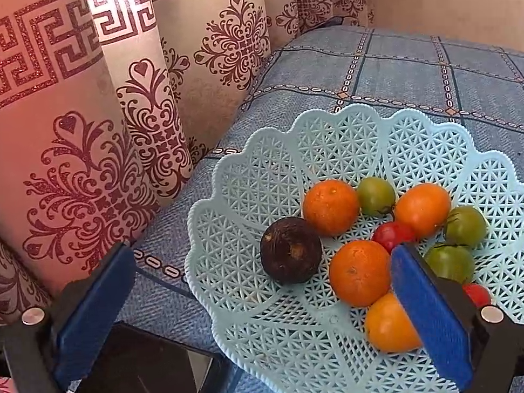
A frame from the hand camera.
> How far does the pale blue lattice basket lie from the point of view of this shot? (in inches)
The distance between the lens and the pale blue lattice basket is 6.4 inches.
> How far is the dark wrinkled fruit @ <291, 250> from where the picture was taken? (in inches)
The dark wrinkled fruit @ <291, 250> has a depth from the camera of 7.6 inches.
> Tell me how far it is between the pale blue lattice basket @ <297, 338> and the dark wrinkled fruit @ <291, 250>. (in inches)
The segment joining the pale blue lattice basket @ <297, 338> and the dark wrinkled fruit @ <291, 250> has a length of 2.1 inches.
